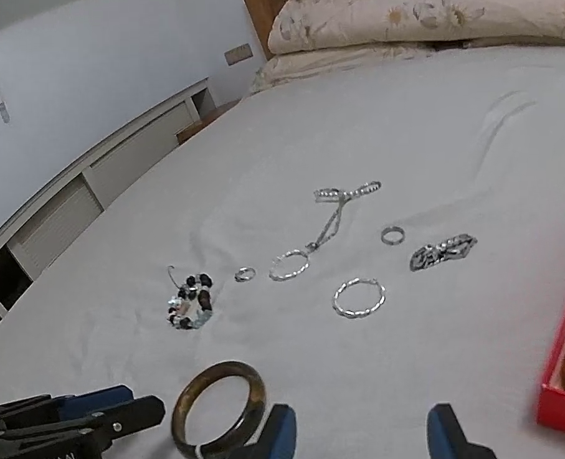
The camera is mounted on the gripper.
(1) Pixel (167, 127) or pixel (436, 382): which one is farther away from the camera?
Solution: pixel (167, 127)
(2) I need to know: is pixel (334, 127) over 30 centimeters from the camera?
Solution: yes
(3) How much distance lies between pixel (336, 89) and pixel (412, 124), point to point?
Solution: approximately 47.3 centimeters
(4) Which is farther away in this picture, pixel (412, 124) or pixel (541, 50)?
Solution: pixel (541, 50)
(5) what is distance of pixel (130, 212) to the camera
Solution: approximately 76.4 centimeters
